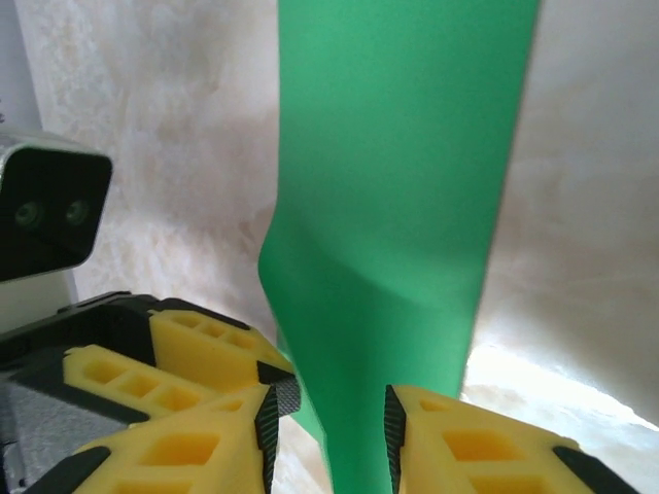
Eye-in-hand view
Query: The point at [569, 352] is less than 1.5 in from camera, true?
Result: no
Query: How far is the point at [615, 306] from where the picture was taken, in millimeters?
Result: Roughly 88 mm from the viewpoint.
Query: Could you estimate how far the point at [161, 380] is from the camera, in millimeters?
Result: Estimated at 117 mm.
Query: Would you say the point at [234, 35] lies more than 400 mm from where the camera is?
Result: no
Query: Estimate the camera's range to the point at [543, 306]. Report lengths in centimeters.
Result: That's 10.0 cm.
